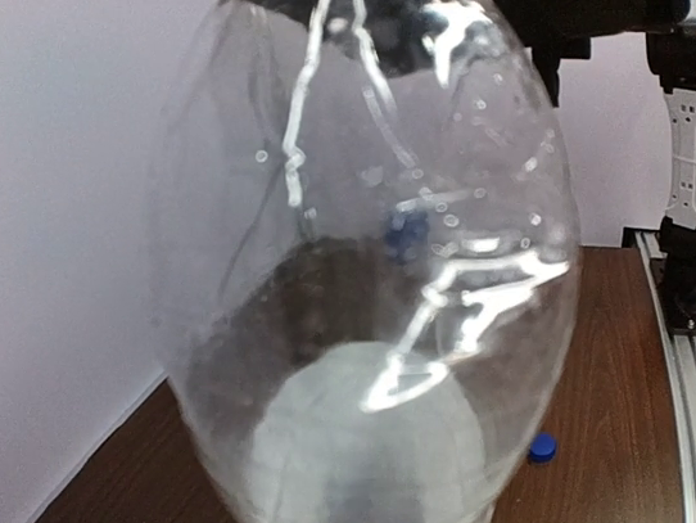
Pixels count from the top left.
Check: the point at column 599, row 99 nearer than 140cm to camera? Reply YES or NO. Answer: YES.
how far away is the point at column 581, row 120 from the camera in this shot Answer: Approx. 66.3cm.
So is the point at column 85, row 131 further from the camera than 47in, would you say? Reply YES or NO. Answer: NO.
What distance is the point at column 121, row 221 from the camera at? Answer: Approx. 59.0cm.
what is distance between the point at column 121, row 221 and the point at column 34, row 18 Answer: Approx. 33.1cm.
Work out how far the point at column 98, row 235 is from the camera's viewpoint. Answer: Approx. 55.4cm.
